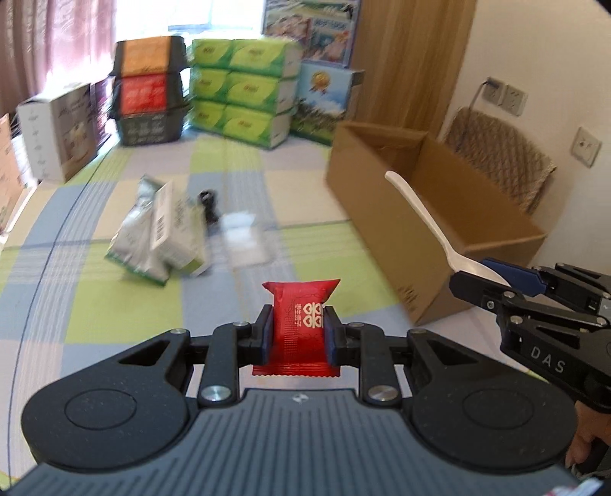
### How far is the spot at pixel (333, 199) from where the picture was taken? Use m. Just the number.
0.513

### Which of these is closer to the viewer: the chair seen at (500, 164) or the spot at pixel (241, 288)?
spot at pixel (241, 288)

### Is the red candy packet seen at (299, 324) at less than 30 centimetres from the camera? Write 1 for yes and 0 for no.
1

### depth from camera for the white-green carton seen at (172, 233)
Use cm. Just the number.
30.0

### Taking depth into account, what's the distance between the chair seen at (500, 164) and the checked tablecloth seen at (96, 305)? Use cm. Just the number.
101.9

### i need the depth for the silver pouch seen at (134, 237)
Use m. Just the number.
0.305

